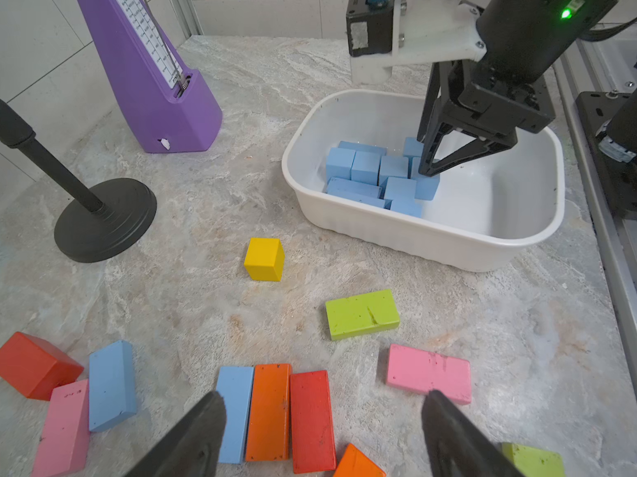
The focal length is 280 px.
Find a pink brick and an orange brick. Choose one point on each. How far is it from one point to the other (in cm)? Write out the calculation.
Pink brick: pixel (64, 428), depth ≈ 20.8 cm
Orange brick: pixel (267, 411), depth ≈ 20.2 cm
Gap in the image plane ≈ 15.7 cm
Depth gap = 20.8 - 20.2 = 0.6 cm
Total distance = sqrt(gap in the image plane^2 + depth gap^2) = sqrt(15.7^2 + 0.6^2) = 15.7 cm
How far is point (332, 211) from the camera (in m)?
0.26
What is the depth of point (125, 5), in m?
0.28
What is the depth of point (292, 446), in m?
0.19
